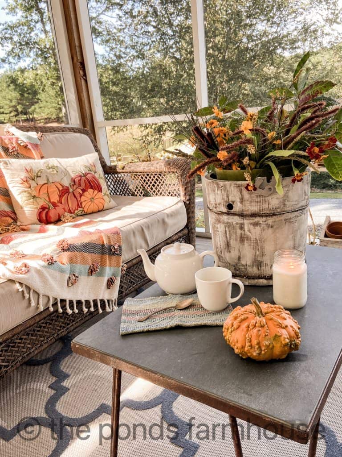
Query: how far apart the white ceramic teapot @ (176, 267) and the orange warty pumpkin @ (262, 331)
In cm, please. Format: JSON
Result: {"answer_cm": 34}
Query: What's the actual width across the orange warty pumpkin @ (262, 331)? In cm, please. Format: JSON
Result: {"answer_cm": 17}
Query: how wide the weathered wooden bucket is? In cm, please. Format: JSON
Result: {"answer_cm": 29}
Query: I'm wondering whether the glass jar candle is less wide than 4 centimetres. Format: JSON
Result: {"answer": false}
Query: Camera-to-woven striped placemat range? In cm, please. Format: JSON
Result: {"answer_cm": 130}
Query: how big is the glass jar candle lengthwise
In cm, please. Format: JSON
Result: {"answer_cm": 15}
